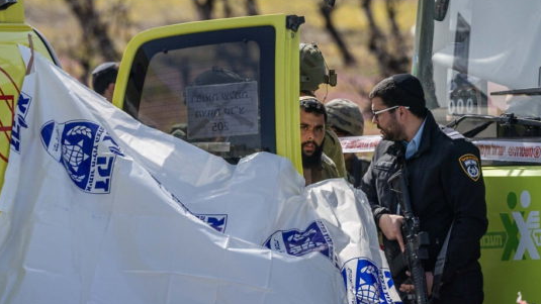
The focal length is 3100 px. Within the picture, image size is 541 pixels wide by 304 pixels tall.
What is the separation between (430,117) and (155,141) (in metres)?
1.36

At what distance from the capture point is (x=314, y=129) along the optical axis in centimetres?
1703

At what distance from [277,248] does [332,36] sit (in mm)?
57643

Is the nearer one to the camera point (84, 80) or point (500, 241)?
point (500, 241)

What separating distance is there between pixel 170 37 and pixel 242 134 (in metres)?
0.78

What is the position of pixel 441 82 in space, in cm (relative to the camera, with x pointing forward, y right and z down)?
(1617, 89, -36)

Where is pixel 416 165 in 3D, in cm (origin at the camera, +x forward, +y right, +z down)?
(1477, 69, 6)

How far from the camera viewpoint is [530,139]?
14.7 metres

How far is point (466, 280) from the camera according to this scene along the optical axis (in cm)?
1440

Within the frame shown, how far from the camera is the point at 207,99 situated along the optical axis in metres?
14.7

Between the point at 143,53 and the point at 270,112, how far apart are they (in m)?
1.16

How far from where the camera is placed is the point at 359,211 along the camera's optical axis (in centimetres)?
1462

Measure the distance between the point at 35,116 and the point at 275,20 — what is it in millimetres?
1206

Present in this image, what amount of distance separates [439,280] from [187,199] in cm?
123

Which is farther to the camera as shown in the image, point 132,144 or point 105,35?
point 105,35

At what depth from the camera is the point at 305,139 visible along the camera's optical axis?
17.1 m

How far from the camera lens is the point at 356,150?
19.5 m

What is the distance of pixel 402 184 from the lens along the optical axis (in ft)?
48.6

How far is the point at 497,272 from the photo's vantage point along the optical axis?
48.6ft

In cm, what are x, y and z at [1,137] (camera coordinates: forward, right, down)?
(1383, -120, -6)

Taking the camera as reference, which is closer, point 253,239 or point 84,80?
point 253,239
